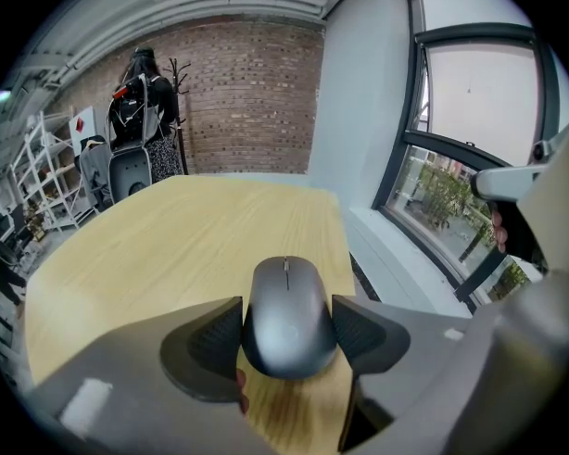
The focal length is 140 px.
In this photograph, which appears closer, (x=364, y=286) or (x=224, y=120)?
(x=364, y=286)

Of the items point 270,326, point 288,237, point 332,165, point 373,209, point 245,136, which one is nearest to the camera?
point 270,326

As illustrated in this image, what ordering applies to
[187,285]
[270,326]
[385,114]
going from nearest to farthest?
[270,326]
[187,285]
[385,114]

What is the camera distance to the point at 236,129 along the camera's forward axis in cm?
148.1

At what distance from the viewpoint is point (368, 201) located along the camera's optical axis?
110.0 centimetres

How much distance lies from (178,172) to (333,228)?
3.731 ft

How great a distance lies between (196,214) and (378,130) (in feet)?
3.839

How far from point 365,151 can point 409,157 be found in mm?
402

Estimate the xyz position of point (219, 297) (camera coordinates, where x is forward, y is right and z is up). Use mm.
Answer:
(118, -62, -66)

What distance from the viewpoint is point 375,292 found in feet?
2.690

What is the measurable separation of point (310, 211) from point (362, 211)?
1.025 meters

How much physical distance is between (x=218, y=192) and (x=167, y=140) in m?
0.853

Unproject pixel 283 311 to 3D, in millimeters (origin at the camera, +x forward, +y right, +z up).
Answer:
(80, -1, -53)

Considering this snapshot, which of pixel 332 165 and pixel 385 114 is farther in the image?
pixel 332 165

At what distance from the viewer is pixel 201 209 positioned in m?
0.248

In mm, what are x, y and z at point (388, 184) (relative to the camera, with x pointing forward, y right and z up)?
(998, 882, 365)

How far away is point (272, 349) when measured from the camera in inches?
2.51

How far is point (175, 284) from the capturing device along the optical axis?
12.1cm

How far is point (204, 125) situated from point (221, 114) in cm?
24.6

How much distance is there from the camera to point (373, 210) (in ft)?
3.655

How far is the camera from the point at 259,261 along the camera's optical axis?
15.9 centimetres

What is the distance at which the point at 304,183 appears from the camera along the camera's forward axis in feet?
6.809

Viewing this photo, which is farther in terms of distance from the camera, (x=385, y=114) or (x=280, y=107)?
(x=280, y=107)
